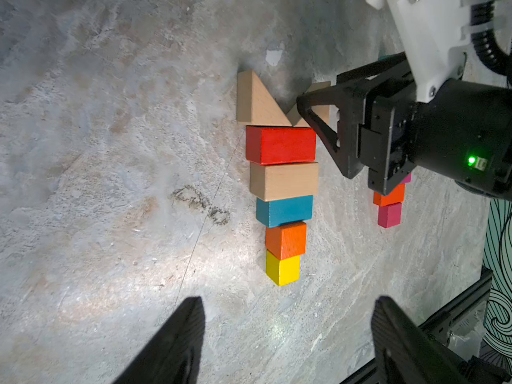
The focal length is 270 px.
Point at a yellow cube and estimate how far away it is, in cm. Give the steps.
Pixel: (284, 271)
Opposite edges: (265, 267), (300, 269)
Size in pixels = √((300 − 265)² + (269 − 267)²) = 35 px
Physical size ≈ 3.4 cm
Distance from the camera = focal length × physical size / size in pixels = 270 × 3.4 / 35 = 26.2 cm
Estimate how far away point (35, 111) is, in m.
0.162
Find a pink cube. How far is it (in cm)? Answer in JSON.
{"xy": [389, 213], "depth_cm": 35.2}
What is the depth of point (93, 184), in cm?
18.2
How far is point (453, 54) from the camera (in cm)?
17.1
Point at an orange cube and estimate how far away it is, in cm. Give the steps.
Pixel: (284, 238)
Opposite edges: (265, 246), (306, 237)
Size in pixels = √((306 − 265)² + (246 − 237)²) = 42 px
Physical size ≈ 4.0 cm
Distance from the camera = focal length × physical size / size in pixels = 270 × 4.0 / 42 = 25.7 cm
